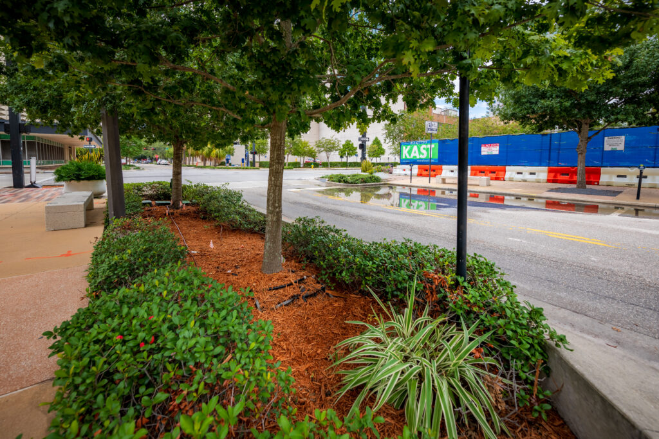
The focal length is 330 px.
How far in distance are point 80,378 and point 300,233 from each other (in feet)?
12.1

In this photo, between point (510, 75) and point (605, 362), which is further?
point (510, 75)

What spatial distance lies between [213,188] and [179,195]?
1194 millimetres

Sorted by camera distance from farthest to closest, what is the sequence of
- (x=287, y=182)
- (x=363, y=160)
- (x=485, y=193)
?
(x=363, y=160) → (x=287, y=182) → (x=485, y=193)

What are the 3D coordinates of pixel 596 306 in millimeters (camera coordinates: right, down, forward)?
(3338, 1087, 4148)

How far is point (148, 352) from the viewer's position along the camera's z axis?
1.87 meters

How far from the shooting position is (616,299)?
14.2 feet

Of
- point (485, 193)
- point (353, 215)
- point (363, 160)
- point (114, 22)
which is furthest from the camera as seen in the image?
point (363, 160)

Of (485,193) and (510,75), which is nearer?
(510,75)

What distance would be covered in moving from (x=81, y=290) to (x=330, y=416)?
403 cm

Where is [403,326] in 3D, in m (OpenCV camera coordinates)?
(0.62, 0.90, 2.79)

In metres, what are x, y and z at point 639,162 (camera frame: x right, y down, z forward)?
(16.42, -3.03, 17.56)

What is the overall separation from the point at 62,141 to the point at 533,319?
55.9m

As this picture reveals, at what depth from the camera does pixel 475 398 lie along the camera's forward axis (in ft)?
7.09

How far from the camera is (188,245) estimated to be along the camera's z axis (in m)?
5.79

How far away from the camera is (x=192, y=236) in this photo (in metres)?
6.54

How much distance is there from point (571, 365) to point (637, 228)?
882cm

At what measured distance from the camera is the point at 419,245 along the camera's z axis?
13.4 ft

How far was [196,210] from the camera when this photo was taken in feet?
29.8

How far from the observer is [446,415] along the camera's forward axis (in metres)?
1.99

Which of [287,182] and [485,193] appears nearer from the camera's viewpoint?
[485,193]

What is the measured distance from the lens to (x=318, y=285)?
4.12 metres

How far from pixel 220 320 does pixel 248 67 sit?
11.5ft
